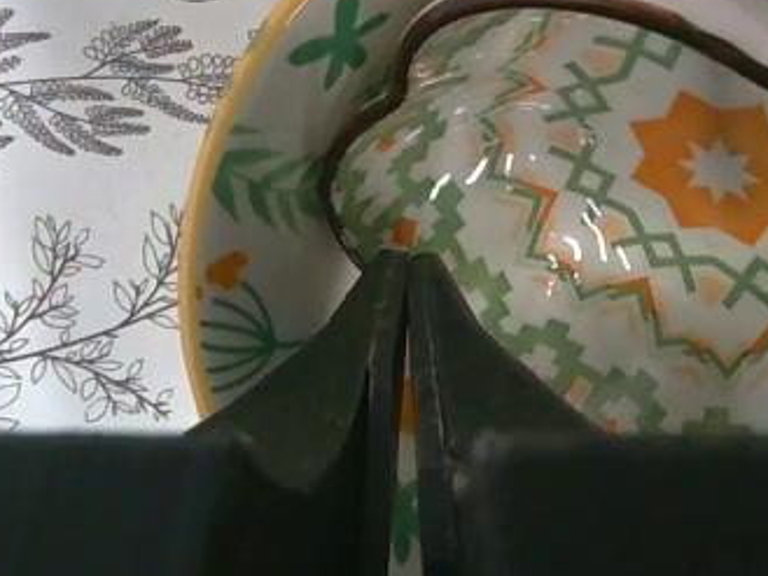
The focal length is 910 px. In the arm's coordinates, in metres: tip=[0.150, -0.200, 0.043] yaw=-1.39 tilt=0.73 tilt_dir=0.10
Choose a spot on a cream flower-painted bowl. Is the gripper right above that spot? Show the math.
Cream flower-painted bowl: pixel (713, 208)
Going straight down, the gripper lands at: (390, 230)
Error right in the picture: about 0.052 m
Error up in the picture: about 0.012 m
Picture right, in the arm's axes = (cos(yaw), sin(yaw)) = (cos(-1.39), sin(-1.39)) = (0.180, -0.984)
Picture up, in the arm's axes = (-sin(yaw), cos(yaw)) = (0.984, 0.180)
Move = error right * picture right + error up * picture up = 0.052 * (0.180, -0.984) + 0.012 * (0.984, 0.180) = (0.021, -0.049) m
Goal = tip + move = (0.150, -0.200) + (0.021, -0.049) = (0.171, -0.249) m
Distance to move = sqrt(0.021^2 + (-0.049)^2) = 0.053 m
Lined up (within 0.02 m)? 0.053 >= 0.02, so no
